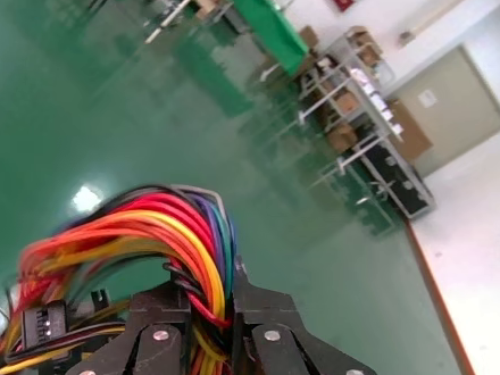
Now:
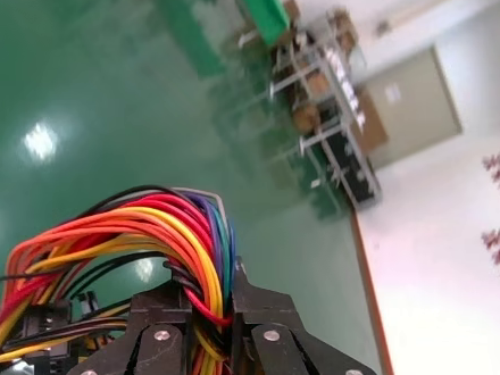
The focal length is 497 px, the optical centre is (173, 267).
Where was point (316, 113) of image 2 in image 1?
[350, 130]
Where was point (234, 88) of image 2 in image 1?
[264, 120]
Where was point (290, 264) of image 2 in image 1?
[347, 285]
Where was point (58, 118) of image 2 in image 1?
[94, 178]
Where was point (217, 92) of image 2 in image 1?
[248, 128]
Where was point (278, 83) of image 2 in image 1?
[308, 109]
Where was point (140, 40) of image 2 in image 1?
[164, 92]
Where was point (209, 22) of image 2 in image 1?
[230, 63]
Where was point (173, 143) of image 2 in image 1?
[209, 183]
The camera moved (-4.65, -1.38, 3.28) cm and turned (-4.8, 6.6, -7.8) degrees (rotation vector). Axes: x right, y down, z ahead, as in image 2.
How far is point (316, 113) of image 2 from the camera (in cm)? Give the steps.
Same point in image 1: (350, 130)
Lens distortion: small
Corrected for the turn = (350, 130) rotated by (4.8, -6.6, 7.8) degrees = (311, 111)
Parallax in x = 311 - 316 = -5 px, too small to triangulate
Depth by eye ≈ 614.6 cm
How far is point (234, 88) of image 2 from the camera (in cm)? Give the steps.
Same point in image 1: (264, 120)
Lens distortion: small
Corrected for the turn = (264, 120) rotated by (4.8, -6.6, 7.8) degrees = (230, 87)
Parallax in x = 230 - 234 = -4 px, too small to triangulate
Depth by eye ≈ 476.4 cm
